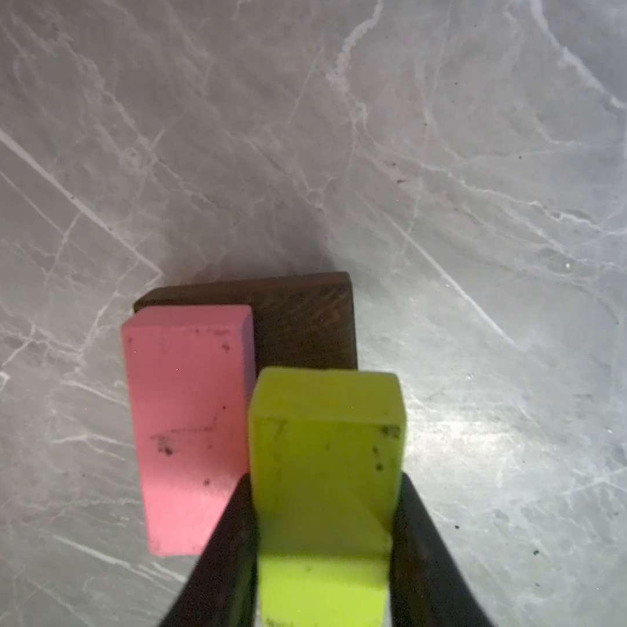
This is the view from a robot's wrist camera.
In the left-right direction, the pink block at column 188, row 425 is displaced from the claw by 3.2 cm to the left.
In the left-right direction, the brown block at column 305, row 318 is displaced from the claw by 0.4 cm to the left.
The Euclidean distance from the gripper fingertips to the lime-green block at column 327, row 461 is 2.6 cm.
On the wrist cam picture, the brown block at column 305, row 318 is away from where the fingers aim, vertically, by 3.0 cm up.
From the hand camera's perspective, the pink block at column 188, row 425 is offset from the gripper centerline by 1.3 cm up.
